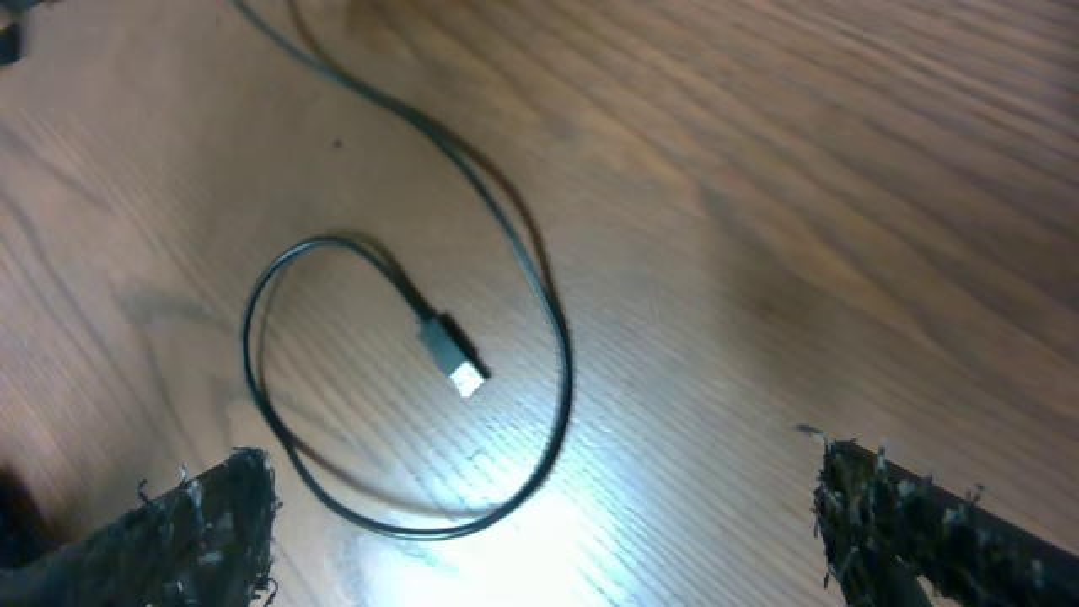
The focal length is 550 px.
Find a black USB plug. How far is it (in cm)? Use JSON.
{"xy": [447, 343], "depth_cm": 25.6}
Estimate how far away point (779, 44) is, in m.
0.221
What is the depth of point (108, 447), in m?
0.342
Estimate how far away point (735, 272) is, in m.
0.219
